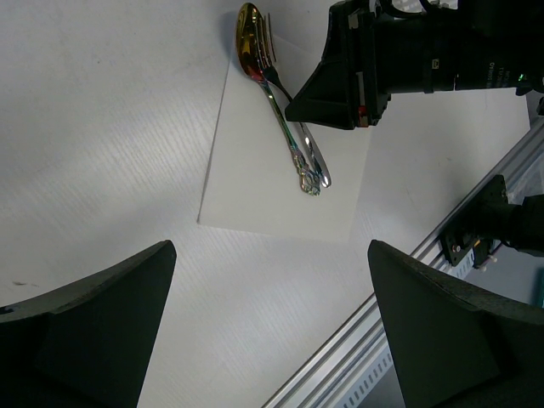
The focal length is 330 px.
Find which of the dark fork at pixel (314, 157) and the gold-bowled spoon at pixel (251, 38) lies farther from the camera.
The dark fork is farther.
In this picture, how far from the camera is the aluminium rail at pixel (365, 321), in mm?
Maybe 467 mm.
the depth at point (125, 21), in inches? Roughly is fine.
11 in or so.
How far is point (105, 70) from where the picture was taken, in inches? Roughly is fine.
The camera is 10 in from point (105, 70).
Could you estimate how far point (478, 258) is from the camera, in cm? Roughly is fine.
It's about 60 cm away.
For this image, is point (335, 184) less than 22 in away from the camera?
Yes
